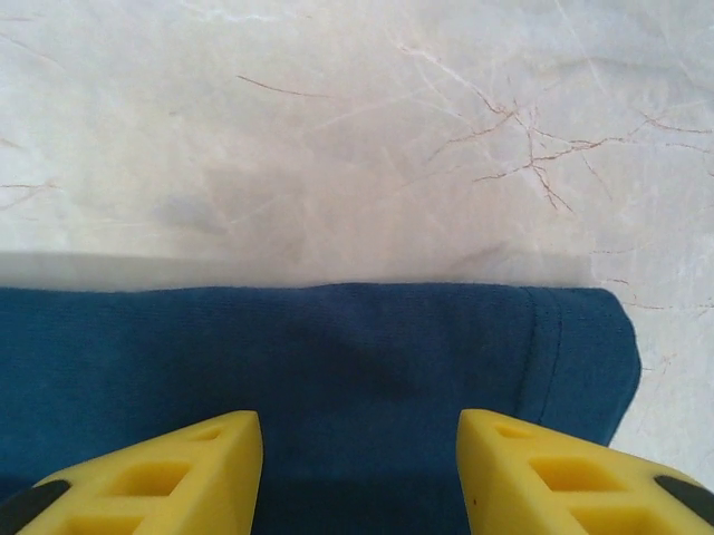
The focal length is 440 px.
Q1. Gripper-to-cloth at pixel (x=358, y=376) alignment offset, please. (in cm)
A1. left: 0.0, then up: 0.8

Q2. How far does the cloth lie from the point of view of this shot? (in cm) Just the number.
A2. 9.8

